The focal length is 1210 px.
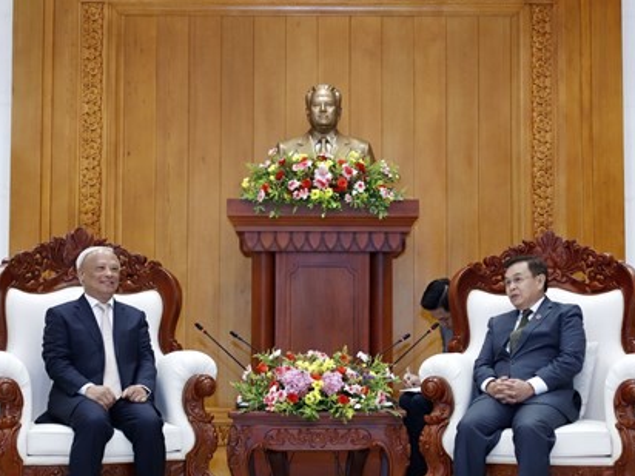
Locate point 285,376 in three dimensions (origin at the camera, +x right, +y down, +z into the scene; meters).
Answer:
(-0.13, 0.58, 5.08)

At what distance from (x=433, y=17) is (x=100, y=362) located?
11.4 feet

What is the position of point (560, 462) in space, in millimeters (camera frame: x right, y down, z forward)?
(990, 918, 4925)

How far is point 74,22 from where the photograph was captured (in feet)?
24.6

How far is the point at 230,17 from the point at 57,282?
8.55ft

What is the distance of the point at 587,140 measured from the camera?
7460 mm

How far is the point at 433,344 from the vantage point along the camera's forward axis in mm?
7544

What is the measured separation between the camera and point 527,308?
5358 millimetres

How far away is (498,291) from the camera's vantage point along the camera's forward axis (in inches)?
223

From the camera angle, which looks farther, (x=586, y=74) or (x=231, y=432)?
(x=586, y=74)

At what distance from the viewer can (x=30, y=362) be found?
5375mm

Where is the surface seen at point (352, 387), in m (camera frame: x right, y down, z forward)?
(0.15, 0.63, 5.10)

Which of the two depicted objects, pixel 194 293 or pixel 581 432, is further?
pixel 194 293

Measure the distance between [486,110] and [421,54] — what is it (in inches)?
21.1

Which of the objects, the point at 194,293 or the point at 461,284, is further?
the point at 194,293

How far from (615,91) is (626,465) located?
316 centimetres

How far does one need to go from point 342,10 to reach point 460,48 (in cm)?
78

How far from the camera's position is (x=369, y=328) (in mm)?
6467

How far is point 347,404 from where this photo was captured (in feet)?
16.6

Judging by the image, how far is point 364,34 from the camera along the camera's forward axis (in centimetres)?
759

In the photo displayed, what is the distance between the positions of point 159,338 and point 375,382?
109 cm
